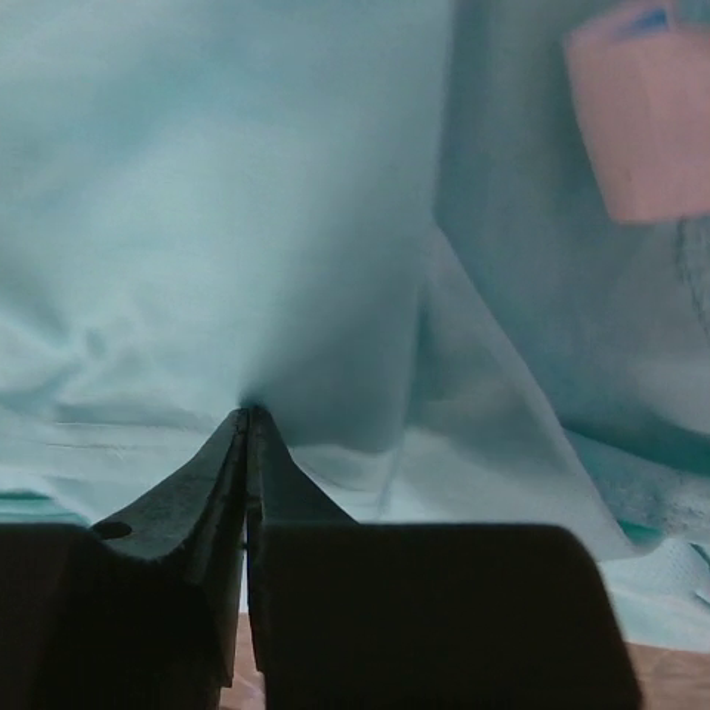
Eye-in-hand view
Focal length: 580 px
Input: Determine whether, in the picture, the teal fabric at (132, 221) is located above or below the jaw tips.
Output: above
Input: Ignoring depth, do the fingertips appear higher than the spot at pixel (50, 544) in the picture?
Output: yes
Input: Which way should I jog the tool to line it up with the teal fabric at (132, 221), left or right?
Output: left
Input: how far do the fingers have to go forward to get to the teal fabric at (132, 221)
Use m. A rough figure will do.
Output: 0.02 metres
